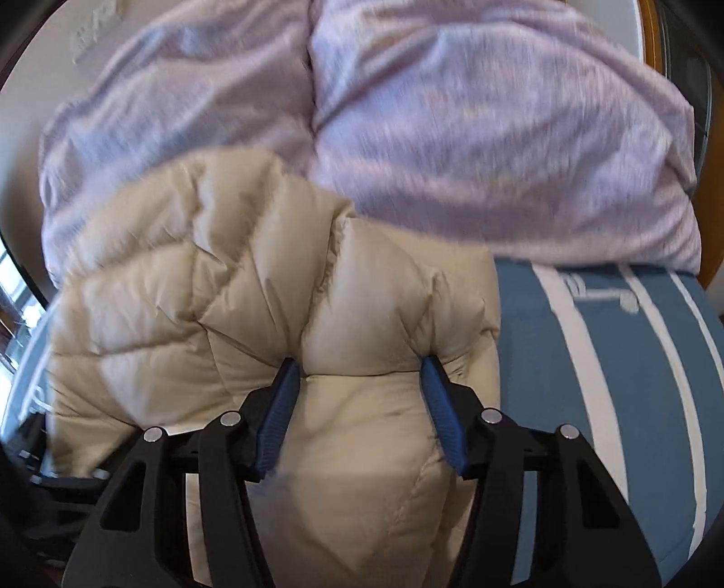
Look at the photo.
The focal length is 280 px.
The z-distance from the camera to the point at x=294, y=103 is 0.240 m.
Seen from the camera, the point at x=394, y=248 lies at a depth of 0.099 m.
Between the point at x=208, y=239 and the point at x=394, y=248, the distance is 0.076 m.
A string stretched from the point at x=173, y=212 to the point at x=294, y=103 would measure 0.210 m.
Depth comparison of the point at x=551, y=296 and the point at x=173, y=212: the farther is the point at x=551, y=296.
The camera sees the point at x=208, y=239 at a depth of 0.102 m.
